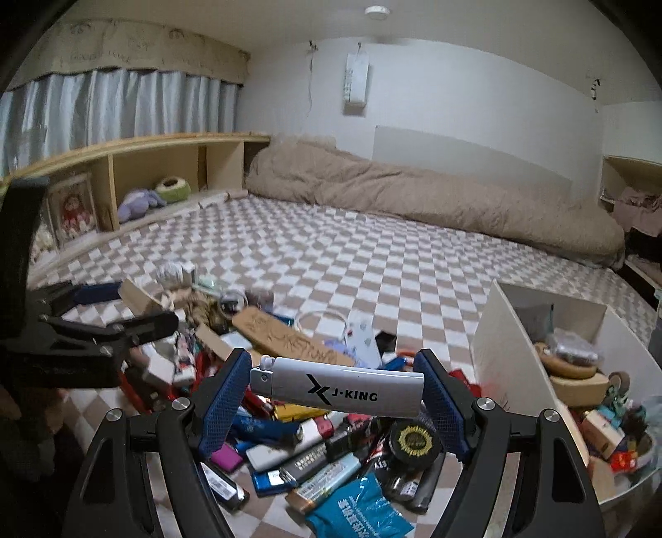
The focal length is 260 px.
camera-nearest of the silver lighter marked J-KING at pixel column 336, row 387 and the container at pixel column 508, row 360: silver lighter marked J-KING
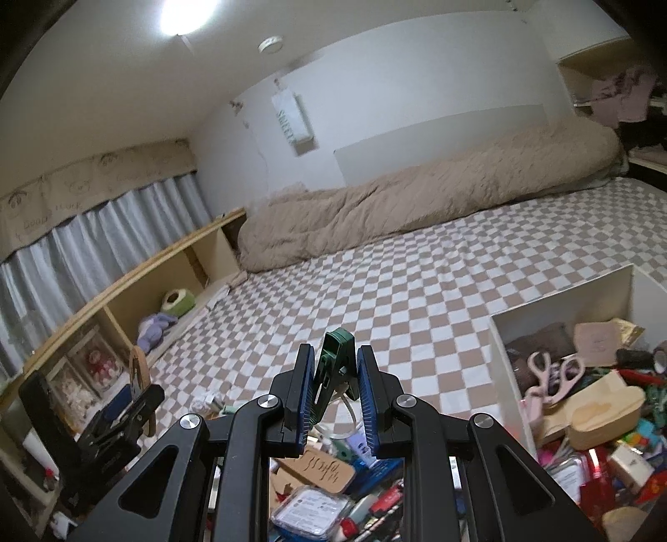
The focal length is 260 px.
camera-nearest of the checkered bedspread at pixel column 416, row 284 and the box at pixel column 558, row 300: box
